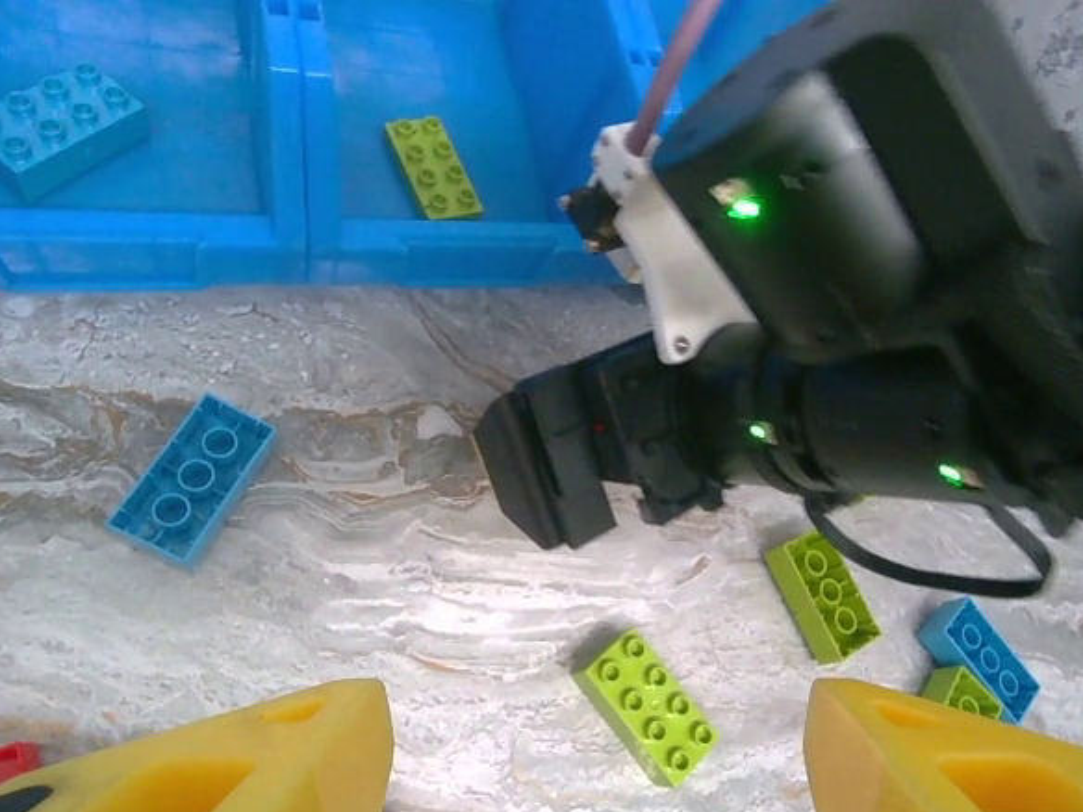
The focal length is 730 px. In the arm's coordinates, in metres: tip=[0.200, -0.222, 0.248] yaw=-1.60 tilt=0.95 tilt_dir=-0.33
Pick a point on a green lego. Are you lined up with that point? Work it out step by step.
Green lego: at (434, 167)
Going straight down, the gripper lands at: (372, 764)
Gap right in the image ≈ -0.008 m, after correcting for the viewing angle (in raw pixels, the point is right of the landing spot)
Gap up in the image ≈ 0.292 m
Image right, in the arm's axes = (cos(yaw), sin(yaw)) = (cos(-1.60), sin(-1.60)) = (-0.029, -1.000)
Image up, in the arm's axes = (-sin(yaw), cos(yaw)) = (1.000, -0.029)
Move = gap right × image right + gap up × image up = -0.008 × (-0.029, -1.000) + 0.292 × (1.000, -0.029) = (0.292, 0.000) m
Target = tip + move = (0.200, -0.222) + (0.292, 0.000) = (0.492, -0.222) m
Length of the move = √(0.292² + 0.000²) = 0.292 m
Lined up (within 0.02 m)? 0.292 ≥ 0.02, so no
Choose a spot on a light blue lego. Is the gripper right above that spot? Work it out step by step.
Light blue lego: at (60, 125)
Going straight down, the gripper lands at: (372, 764)
Gap right in the image ≈ -0.166 m
Gap up in the image ≈ 0.246 m
Image right, in the arm's axes = (cos(yaw), sin(yaw)) = (cos(-1.60), sin(-1.60)) = (-0.029, -1.000)
Image up, in the arm's axes = (-sin(yaw), cos(yaw)) = (1.000, -0.029)
Move = gap right × image right + gap up × image up = -0.166 × (-0.029, -1.000) + 0.246 × (1.000, -0.029) = (0.251, 0.159) m
Target = tip + move = (0.200, -0.222) + (0.251, 0.159) = (0.451, -0.063) m
Length of the move = √(0.251² + 0.159²) = 0.297 m
Lined up (within 0.02 m)? 0.297 ≥ 0.02, so no
